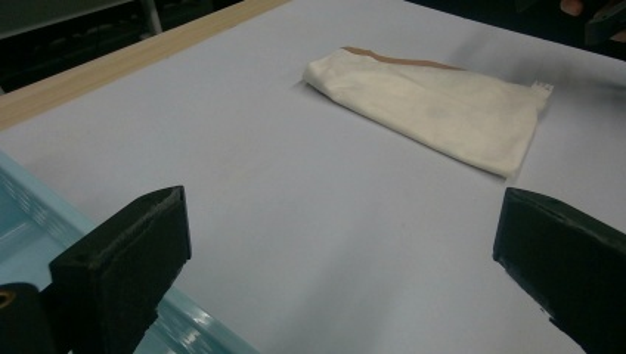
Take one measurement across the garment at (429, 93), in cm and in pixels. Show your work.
Real size ≈ 22.6 cm
Endpoints: (328, 55), (532, 133)
Size in the image = √((532 - 328)² + (133 - 55)²) = 218 px
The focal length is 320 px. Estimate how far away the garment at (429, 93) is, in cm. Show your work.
Depth = focal length · real size / size in the image = 320 · 22.6 / 218 = 33.2 cm
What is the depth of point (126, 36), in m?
1.756
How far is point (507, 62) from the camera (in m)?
0.432
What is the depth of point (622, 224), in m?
0.262
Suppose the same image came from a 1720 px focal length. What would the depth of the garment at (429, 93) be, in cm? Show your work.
Depth = focal length · real size / size in the image = 1720 · 22.6 / 218 = 178.3 cm
